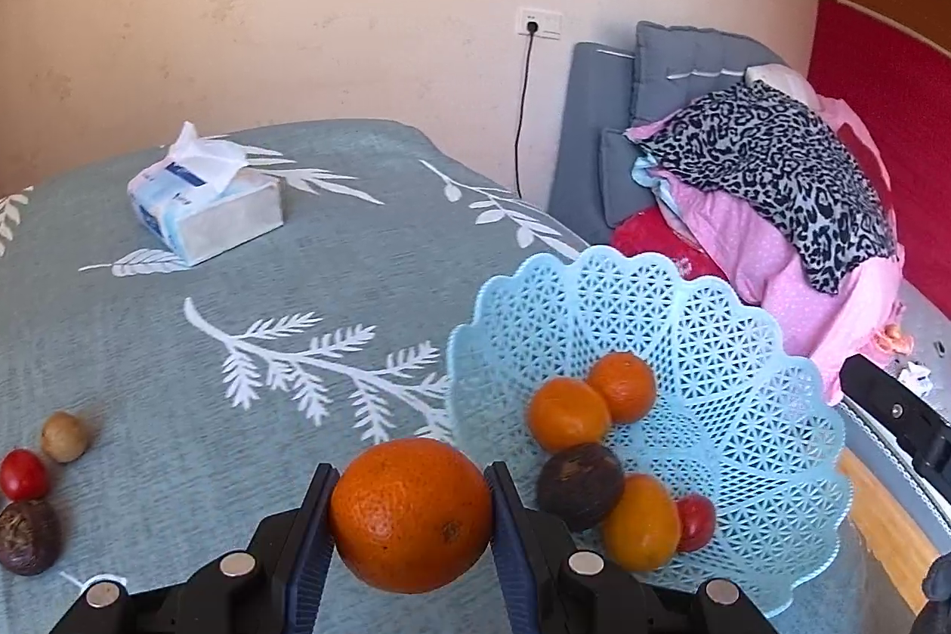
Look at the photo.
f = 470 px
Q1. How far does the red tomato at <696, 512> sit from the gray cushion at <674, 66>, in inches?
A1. 62 inches

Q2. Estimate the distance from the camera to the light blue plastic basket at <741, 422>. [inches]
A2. 9 inches

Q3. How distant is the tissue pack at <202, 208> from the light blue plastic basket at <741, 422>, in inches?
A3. 15 inches

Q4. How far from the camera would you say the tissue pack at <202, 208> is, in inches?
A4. 12 inches

